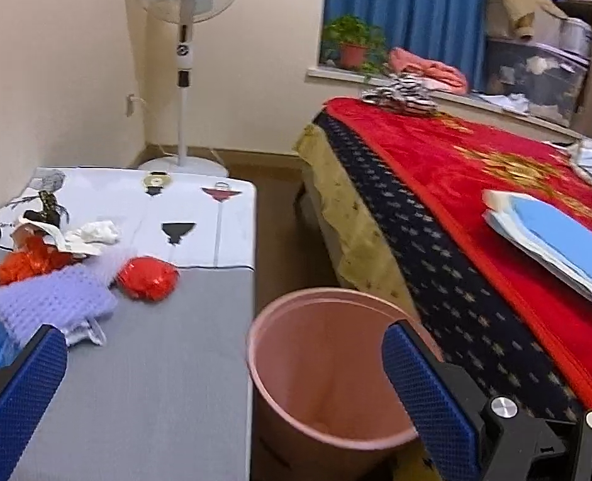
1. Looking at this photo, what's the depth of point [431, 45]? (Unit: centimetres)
221.5 centimetres or so.
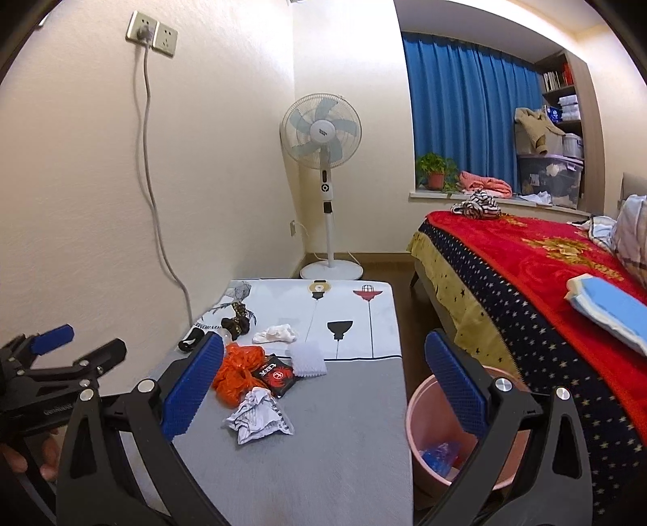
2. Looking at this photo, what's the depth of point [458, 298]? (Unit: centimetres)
66.9 centimetres or so.
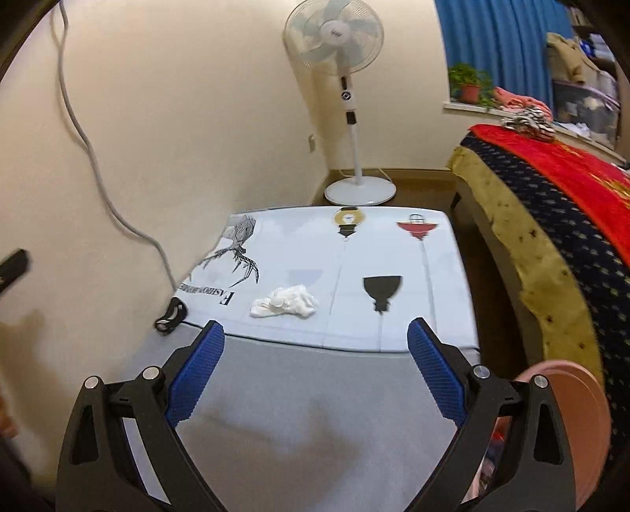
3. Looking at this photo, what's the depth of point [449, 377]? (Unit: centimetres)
6.7 centimetres or so.
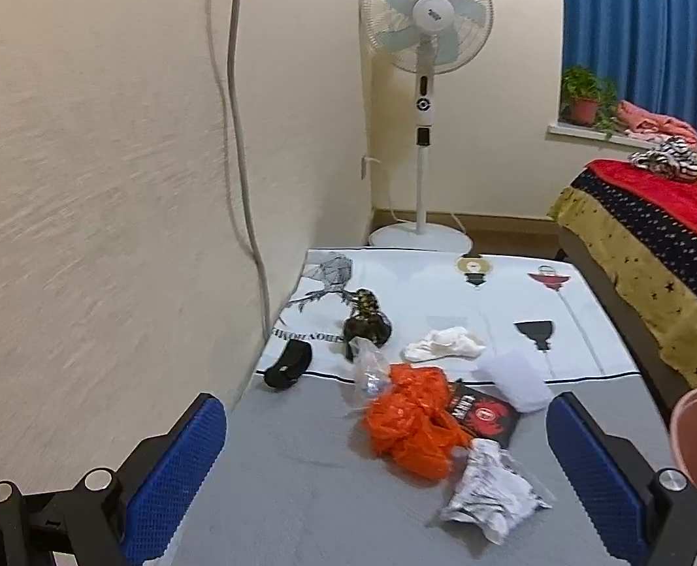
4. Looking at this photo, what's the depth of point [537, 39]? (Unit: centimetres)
128.1 centimetres or so.
